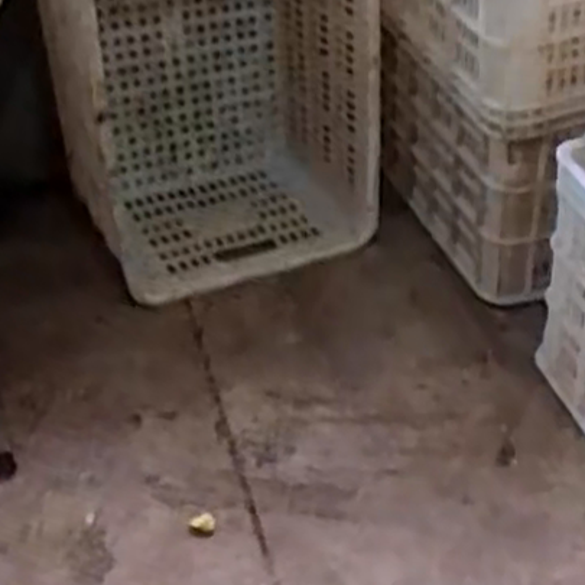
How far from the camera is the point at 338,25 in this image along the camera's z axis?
4.717ft

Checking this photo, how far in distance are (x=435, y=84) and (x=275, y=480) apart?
1.889 ft

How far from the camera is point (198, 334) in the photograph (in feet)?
4.470

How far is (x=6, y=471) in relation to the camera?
1184mm

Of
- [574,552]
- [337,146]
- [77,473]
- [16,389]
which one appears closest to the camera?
[574,552]

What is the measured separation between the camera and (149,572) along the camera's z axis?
3.485 ft

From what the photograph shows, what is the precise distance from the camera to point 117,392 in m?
1.322

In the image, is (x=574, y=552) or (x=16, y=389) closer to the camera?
(x=574, y=552)

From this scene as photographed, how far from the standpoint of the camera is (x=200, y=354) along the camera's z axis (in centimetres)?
132.5

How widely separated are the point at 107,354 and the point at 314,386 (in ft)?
0.907

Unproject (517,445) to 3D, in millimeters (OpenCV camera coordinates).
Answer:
(251, 171, 1172)

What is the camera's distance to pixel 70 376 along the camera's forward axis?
1.355 m

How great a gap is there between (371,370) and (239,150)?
547mm

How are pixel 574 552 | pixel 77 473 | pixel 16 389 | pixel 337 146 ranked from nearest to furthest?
pixel 574 552 → pixel 77 473 → pixel 16 389 → pixel 337 146

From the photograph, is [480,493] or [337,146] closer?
[480,493]

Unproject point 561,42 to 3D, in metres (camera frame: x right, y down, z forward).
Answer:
(0.303, -0.283, 1.188)

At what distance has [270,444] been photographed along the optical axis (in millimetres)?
1186

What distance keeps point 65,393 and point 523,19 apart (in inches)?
27.47

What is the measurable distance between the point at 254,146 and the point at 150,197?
0.185m

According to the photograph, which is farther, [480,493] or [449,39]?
[449,39]

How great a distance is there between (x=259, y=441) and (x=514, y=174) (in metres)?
0.442

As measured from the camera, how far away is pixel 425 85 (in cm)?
144.6

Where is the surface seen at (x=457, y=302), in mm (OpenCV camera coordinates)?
(219, 13, 1407)
